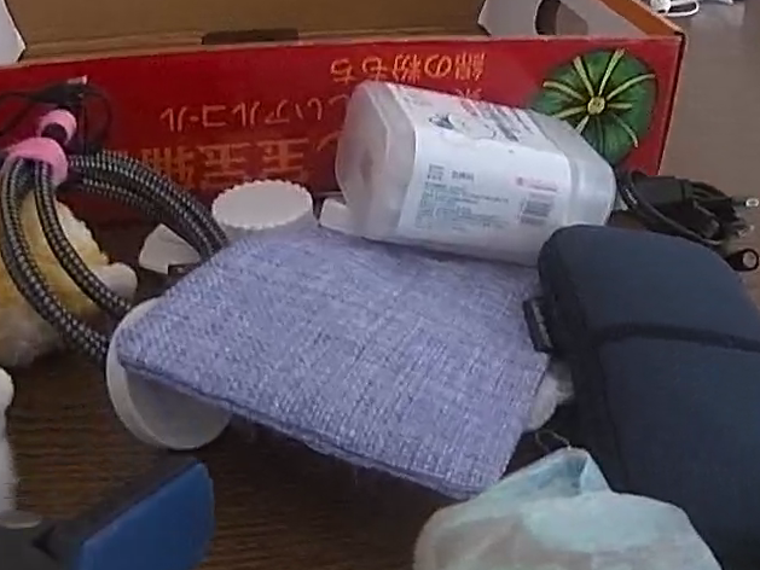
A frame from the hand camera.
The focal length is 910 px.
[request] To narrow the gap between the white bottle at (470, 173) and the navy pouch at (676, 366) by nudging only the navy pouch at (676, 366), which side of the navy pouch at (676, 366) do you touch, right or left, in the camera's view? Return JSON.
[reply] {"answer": "right"}
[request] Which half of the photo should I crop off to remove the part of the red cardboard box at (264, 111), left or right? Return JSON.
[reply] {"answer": "left"}
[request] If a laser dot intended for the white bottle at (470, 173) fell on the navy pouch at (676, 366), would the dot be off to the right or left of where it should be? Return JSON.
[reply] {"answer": "right"}
